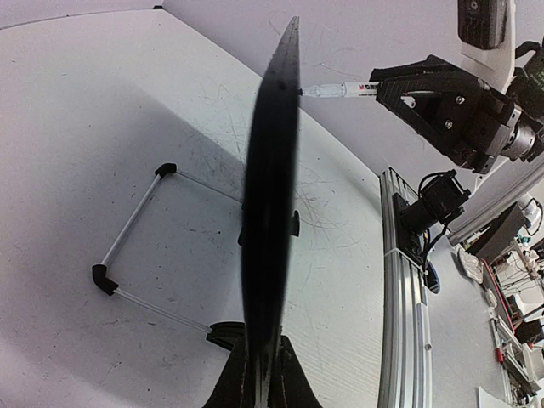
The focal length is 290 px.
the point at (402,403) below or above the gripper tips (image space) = below
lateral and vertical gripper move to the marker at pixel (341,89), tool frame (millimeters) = right by 50, up by 76
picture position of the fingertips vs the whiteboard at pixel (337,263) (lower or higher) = lower
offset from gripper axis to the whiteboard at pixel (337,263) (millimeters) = right by 97, down by 155
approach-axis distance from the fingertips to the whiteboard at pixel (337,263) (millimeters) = 242
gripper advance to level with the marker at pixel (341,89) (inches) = 5.2
